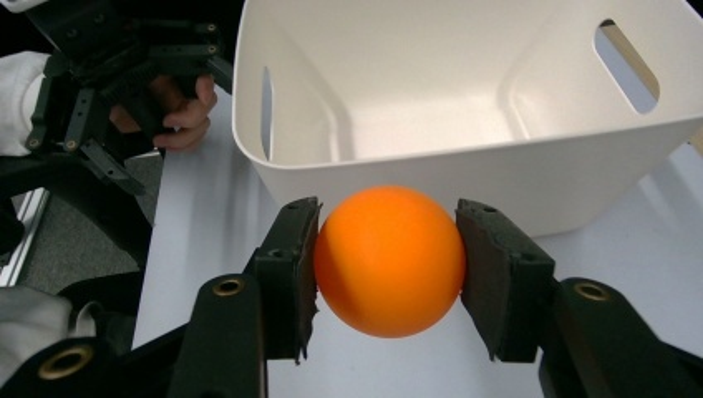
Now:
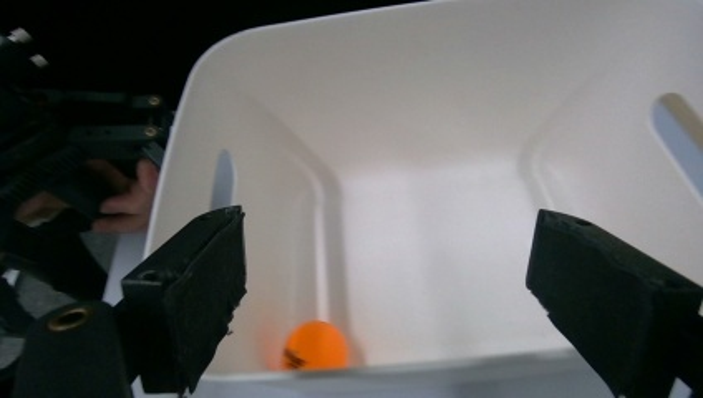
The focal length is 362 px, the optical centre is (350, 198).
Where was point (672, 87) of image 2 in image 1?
[608, 14]
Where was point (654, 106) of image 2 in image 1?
[596, 30]
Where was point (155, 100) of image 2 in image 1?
[212, 27]
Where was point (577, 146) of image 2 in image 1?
[543, 76]
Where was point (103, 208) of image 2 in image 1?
[165, 122]
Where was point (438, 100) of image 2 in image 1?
[431, 37]
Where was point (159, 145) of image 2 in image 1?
[218, 61]
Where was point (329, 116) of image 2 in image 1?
[343, 51]
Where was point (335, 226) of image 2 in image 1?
[347, 148]
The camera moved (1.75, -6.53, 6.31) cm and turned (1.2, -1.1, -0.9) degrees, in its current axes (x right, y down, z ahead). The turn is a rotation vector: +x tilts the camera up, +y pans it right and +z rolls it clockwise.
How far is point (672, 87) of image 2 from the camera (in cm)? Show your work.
In image 1: (608, 14)
Lens distortion: small
Corrected for the turn = (608, 14) rotated by (-1.2, 1.1, 0.9) degrees = (619, 25)
Parallax in y = 25 - 87 = -62 px
Pixels from centre = 25 - 198 = -173 px
Depth = (focal length * move down - pixels from centre * move ahead) / parallax = (362 * (-6.53) - (-173) * 6.31) / (-62) = (-2363.86 - (-1091.63)) / (-62) = -1272.23 / (-62) = 20.5 cm
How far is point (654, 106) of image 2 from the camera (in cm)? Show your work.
In image 1: (596, 30)
Lens distortion: small
Corrected for the turn = (596, 30) rotated by (-1.2, 1.1, 0.9) degrees = (606, 41)
Parallax in y = 41 - 106 = -65 px
Pixels from centre = 41 - 198 = -157 px
Depth = (focal length * move down - pixels from centre * move ahead) / parallax = (362 * (-6.53) - (-157) * 6.31) / (-65) = (-2363.86 - (-990.67)) / (-65) = -1373.19 / (-65) = 21.1 cm
